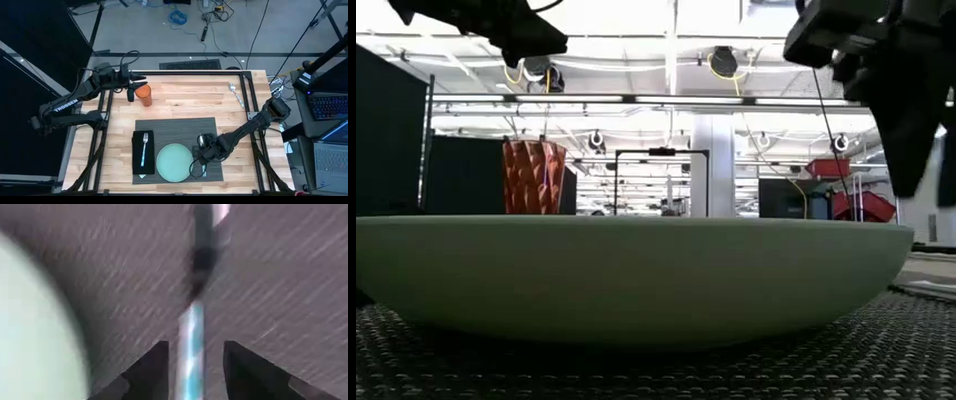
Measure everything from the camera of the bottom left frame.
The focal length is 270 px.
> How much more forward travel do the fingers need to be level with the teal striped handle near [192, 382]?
5.4 centimeters.
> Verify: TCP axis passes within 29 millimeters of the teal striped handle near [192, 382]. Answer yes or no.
No.
